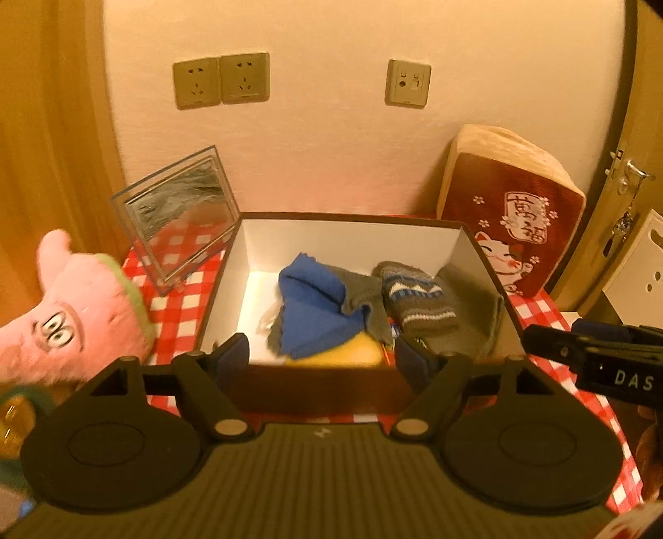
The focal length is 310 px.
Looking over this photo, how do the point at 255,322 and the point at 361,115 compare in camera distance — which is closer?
the point at 255,322

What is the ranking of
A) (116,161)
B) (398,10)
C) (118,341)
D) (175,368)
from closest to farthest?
(175,368)
(118,341)
(398,10)
(116,161)

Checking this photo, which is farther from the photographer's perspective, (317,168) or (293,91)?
(317,168)

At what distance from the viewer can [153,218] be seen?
41.6 centimetres

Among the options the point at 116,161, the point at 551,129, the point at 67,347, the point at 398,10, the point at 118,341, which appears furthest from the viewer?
the point at 551,129

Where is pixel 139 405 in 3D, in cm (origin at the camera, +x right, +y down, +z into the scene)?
(-4.5, 3.5, 6.1)

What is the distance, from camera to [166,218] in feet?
1.434

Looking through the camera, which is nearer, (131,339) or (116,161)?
(131,339)

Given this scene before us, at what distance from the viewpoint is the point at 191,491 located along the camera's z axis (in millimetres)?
39

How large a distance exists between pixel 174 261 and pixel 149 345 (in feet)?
0.527

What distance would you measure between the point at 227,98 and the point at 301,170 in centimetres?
20.0

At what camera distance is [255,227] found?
1.465ft

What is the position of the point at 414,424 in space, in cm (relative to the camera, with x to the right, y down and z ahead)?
(2.1, 3.6, 6.1)

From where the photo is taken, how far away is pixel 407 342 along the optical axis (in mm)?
128

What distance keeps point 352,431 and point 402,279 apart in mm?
392

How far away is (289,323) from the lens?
1.127 feet

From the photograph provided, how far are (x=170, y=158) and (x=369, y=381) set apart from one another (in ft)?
1.702

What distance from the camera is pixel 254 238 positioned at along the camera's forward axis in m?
0.459

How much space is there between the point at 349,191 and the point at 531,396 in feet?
1.944

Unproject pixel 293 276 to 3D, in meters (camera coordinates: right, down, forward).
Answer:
(-0.038, 0.017, 0.410)

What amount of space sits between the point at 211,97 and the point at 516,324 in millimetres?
571

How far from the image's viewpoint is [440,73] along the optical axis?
478 millimetres

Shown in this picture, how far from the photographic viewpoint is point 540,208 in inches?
14.89
